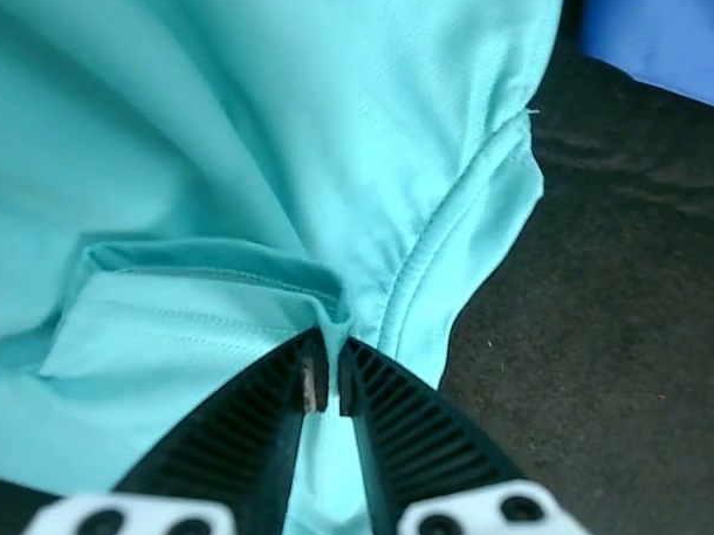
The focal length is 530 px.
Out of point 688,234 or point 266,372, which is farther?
point 688,234

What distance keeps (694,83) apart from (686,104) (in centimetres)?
2.0

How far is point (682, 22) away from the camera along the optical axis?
14.5cm

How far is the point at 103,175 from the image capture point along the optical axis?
15.0 centimetres

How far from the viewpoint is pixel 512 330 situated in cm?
18.9

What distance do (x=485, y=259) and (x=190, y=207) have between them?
9.0cm

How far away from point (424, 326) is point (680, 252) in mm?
97

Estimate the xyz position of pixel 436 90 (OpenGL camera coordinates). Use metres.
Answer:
(0.021, 0.048, -0.143)

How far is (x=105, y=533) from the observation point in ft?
0.237

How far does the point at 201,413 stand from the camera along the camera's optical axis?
99 millimetres

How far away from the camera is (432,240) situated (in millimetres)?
157

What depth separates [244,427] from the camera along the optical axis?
0.097 metres

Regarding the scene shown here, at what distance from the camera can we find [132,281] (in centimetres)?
15.3

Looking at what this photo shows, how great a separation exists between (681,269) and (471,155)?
9.4cm

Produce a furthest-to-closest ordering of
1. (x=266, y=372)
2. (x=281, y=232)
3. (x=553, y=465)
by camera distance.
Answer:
(x=553, y=465), (x=281, y=232), (x=266, y=372)

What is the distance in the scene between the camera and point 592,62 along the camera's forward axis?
0.545 feet

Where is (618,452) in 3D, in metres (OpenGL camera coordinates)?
(0.102, -0.072, -0.203)

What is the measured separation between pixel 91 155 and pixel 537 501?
138 millimetres

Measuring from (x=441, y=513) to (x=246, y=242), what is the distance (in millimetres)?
99

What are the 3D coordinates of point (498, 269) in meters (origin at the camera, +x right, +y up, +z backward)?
(0.049, -0.001, -0.183)

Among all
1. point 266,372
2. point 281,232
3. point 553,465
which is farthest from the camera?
point 553,465
